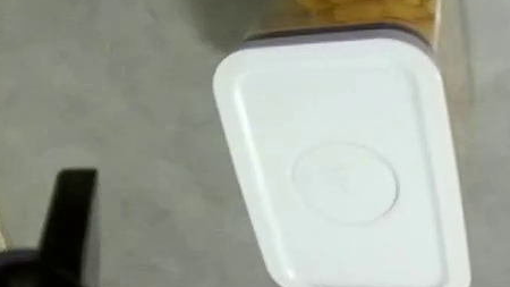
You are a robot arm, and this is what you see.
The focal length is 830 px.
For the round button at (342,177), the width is 5.0 centimetres.
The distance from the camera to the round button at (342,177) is 40.4 centimetres.
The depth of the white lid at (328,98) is 38.3 centimetres.
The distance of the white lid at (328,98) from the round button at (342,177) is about 4.5 centimetres.
